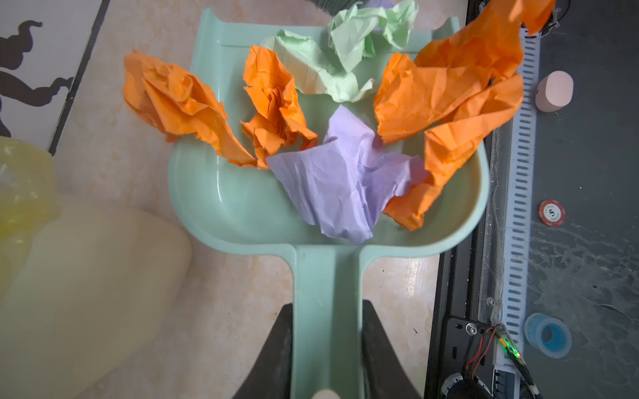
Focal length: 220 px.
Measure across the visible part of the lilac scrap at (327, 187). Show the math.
Real size ≈ 5.8 cm
Endpoints: (301, 217), (376, 135)
Size in pixels = √((376 - 301)² + (217 - 135)²) = 111 px
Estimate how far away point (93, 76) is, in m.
0.43
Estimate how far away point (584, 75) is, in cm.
38.5
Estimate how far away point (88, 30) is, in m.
0.44
